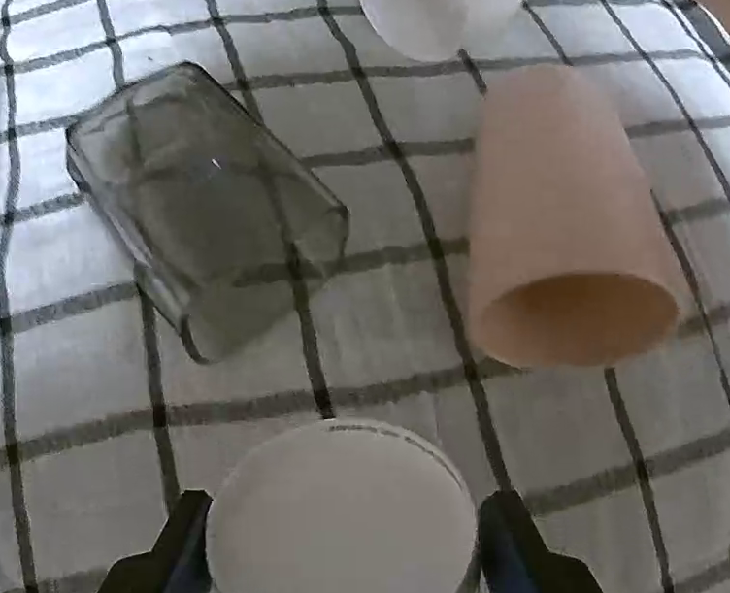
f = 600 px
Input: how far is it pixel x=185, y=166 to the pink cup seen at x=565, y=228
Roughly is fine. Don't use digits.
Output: Five inches.
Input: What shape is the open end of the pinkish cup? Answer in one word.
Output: Round
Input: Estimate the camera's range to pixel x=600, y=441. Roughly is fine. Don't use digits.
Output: Eight inches.
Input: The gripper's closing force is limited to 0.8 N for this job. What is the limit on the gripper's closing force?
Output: 0.8 N
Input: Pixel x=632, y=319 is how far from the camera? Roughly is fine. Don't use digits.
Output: Eight inches.
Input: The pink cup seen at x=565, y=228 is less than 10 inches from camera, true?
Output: Yes.
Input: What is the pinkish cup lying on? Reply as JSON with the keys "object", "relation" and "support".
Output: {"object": "pinkish cup", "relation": "on", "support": "checked cloth"}
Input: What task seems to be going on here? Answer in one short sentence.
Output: A gripper seems to be picking up or moving a white object.
